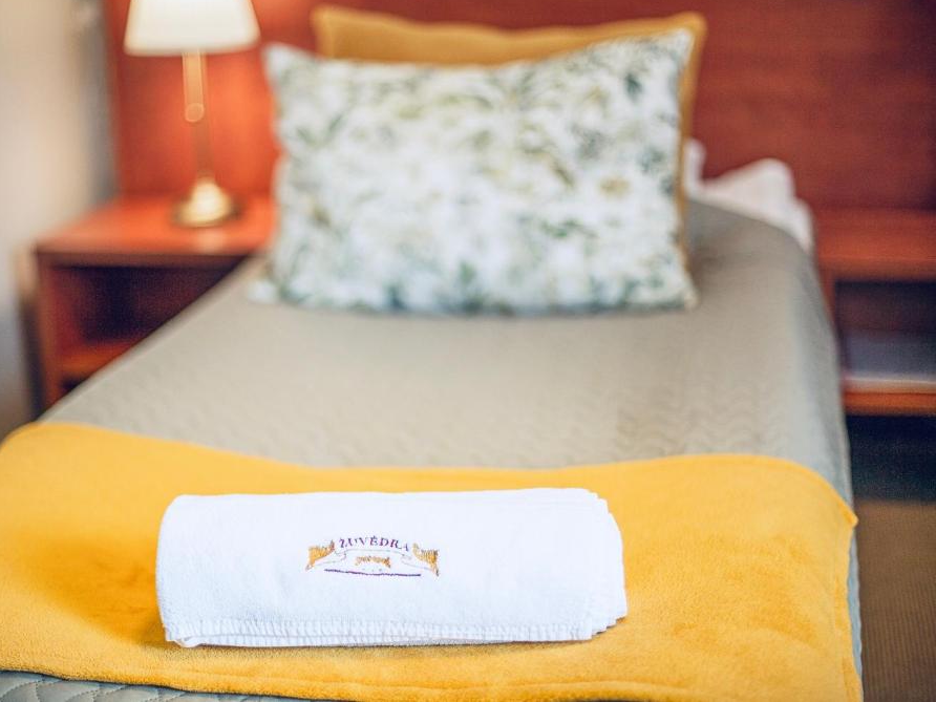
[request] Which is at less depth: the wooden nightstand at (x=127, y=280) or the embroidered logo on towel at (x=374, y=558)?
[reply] embroidered logo on towel
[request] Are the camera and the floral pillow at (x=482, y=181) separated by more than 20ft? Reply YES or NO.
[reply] NO.
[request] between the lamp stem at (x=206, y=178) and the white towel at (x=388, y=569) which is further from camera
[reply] lamp stem
